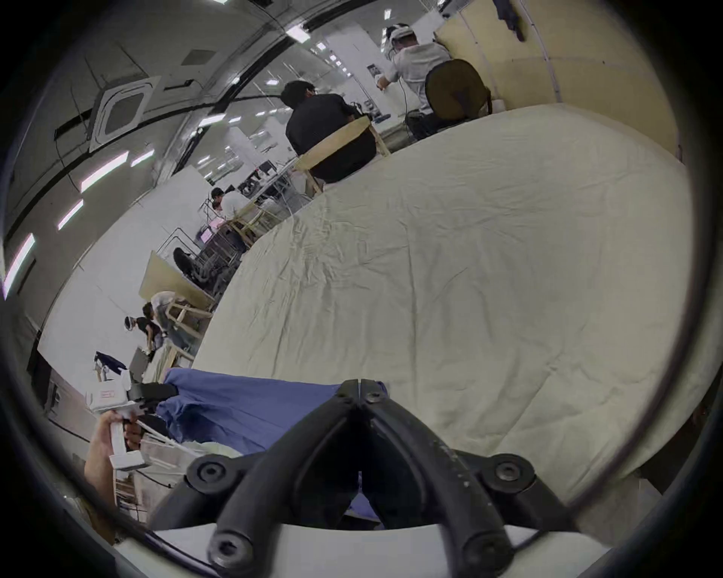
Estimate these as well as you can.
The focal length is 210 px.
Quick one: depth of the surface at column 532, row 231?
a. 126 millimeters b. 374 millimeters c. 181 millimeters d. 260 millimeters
d
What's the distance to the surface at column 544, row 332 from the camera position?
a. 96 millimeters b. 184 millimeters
b
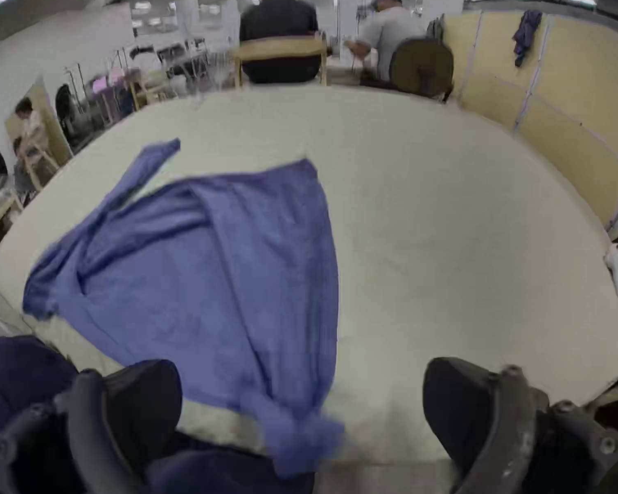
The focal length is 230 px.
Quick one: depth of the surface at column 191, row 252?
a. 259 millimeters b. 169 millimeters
a
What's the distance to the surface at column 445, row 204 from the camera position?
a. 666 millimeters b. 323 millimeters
b
